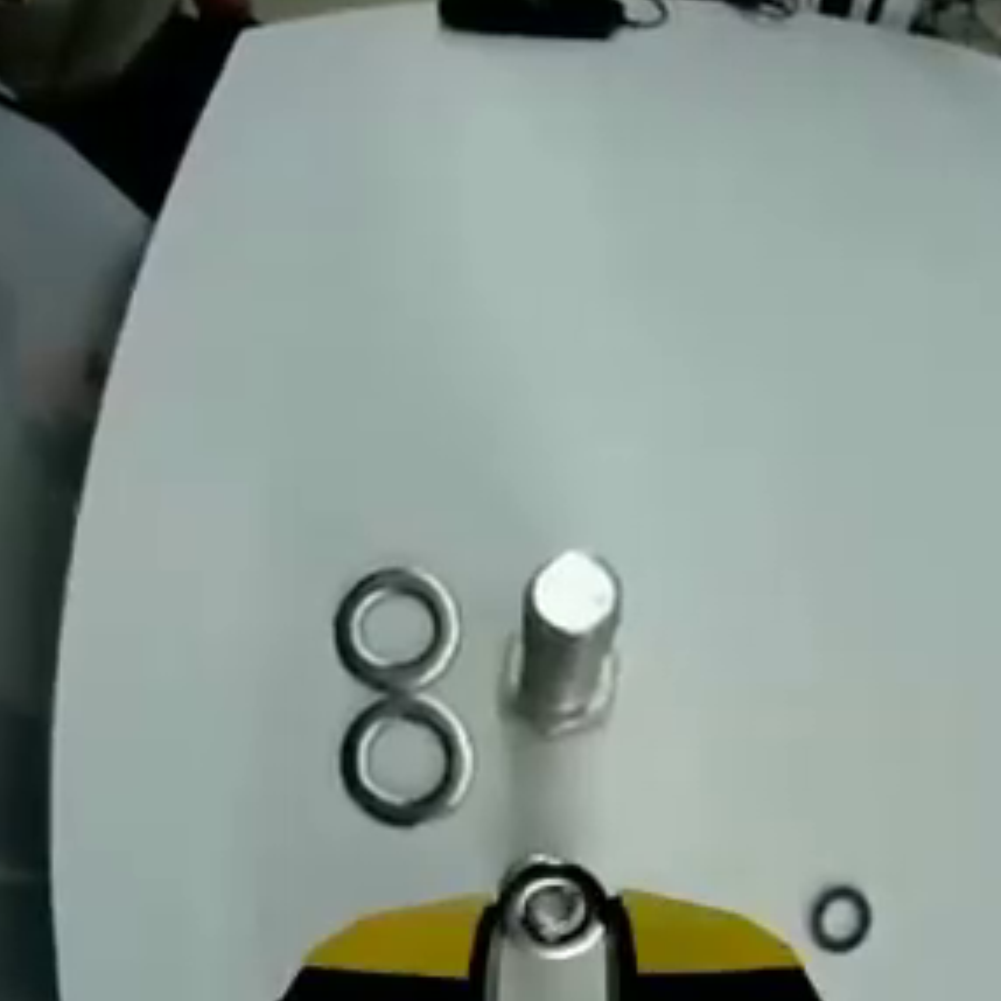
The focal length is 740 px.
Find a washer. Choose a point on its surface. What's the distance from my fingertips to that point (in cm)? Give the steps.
Where the fingertips would meet: pixel (581, 870), depth ≈ 12.8 cm
Washer: pixel (386, 586), depth ≈ 21.5 cm
Forward = object depth - fingertip depth = 21.5 - 12.8 = 8.7 cm
Right of the fingertips ≈ -5.0 cm
Down from the fingertips ≈ -5.0 cm
Total distance = √(forward² + right² + down²) = √(8.7² + (-5.0)² + (-5.0)²) = 11.2 cm
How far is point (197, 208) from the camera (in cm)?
29.5
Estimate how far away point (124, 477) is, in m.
0.234
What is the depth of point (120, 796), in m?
0.189
